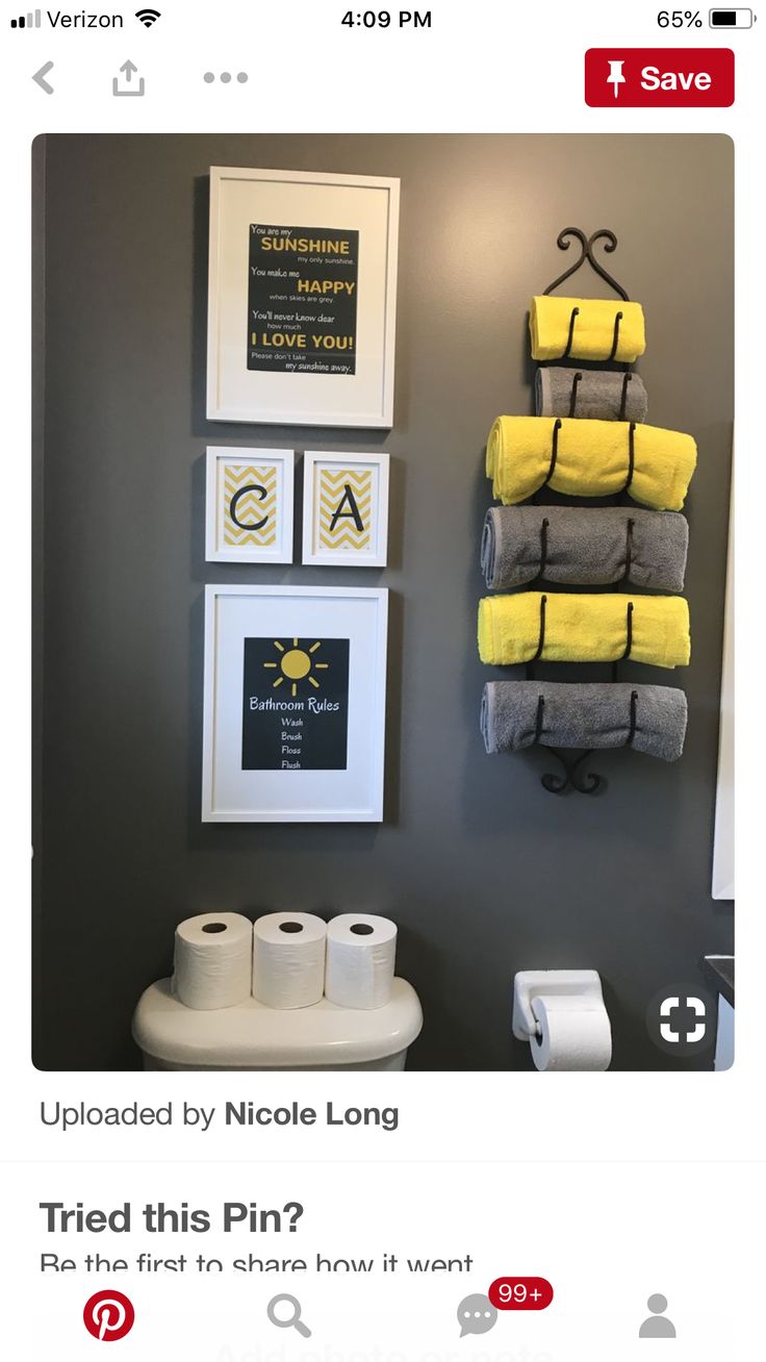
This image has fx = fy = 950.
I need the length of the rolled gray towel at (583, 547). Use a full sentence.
Lengthwise, the rolled gray towel at (583, 547) comes in at around 0.28 m.

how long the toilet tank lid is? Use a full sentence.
In real life, the toilet tank lid is about 0.38 m long.

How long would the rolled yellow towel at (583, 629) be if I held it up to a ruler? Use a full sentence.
Along its longest axis, the rolled yellow towel at (583, 629) measures 0.28 m.

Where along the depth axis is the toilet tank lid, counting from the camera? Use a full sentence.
Measured from the camera, the toilet tank lid is 1.25 m away.

